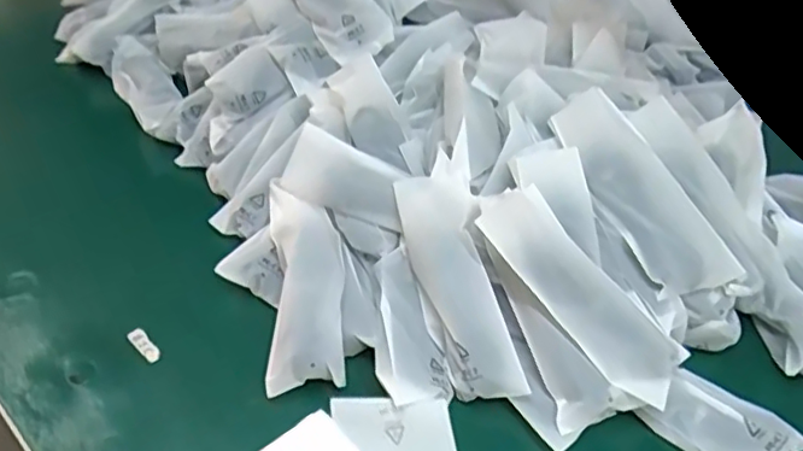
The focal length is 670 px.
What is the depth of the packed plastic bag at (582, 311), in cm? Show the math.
Edges: (480, 200), (666, 402)
Actual span: about 16.9 cm
Span in the image = sqrt((666 - 480)^2 + (402 - 200)^2) = 275 px
Depth = focal length * actual span / span in the image = 670 * 16.9 / 275 = 41.2 cm
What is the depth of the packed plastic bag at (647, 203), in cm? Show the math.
Edges: (572, 99), (716, 287)
Actual span: about 15.9 cm
Span in the image = sqrt((716 - 572)^2 + (287 - 99)^2) = 237 px
Depth = focal length * actual span / span in the image = 670 * 15.9 / 237 = 44.9 cm
